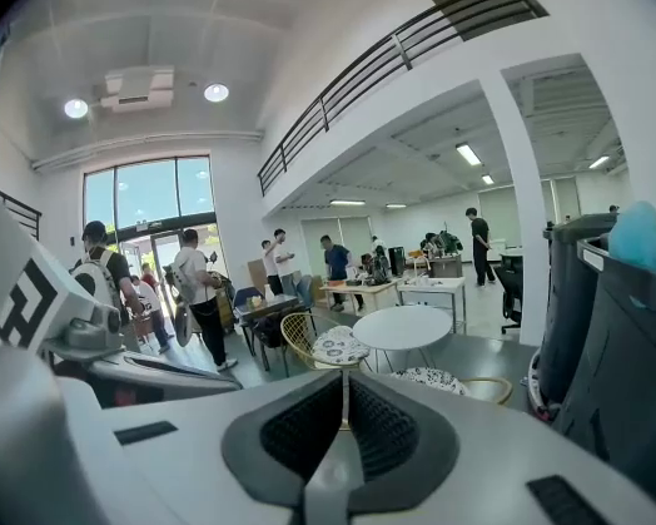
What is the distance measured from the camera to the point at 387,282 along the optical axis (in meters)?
3.03

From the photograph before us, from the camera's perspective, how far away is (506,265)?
144.1cm

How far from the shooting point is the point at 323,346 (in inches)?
49.43

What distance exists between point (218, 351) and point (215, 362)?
161mm

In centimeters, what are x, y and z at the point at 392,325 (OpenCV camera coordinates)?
(33.9, 33.1, 92.8)

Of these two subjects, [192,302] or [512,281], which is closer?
[512,281]

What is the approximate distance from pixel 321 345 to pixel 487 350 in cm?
158.0

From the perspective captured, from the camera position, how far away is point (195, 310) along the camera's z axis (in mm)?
2033

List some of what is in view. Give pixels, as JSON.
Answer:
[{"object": "table", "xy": [401, 327]}]

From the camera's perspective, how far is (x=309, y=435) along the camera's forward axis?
68 mm

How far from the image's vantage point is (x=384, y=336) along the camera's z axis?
2.666ft

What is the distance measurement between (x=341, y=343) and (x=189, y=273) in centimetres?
198.3

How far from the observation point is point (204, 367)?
2008 mm

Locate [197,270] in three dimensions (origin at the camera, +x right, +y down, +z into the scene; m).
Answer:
(-1.586, 0.069, 2.088)

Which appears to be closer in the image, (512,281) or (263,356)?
(512,281)

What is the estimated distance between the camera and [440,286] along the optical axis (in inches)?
74.09

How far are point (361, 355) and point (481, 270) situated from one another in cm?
400.7
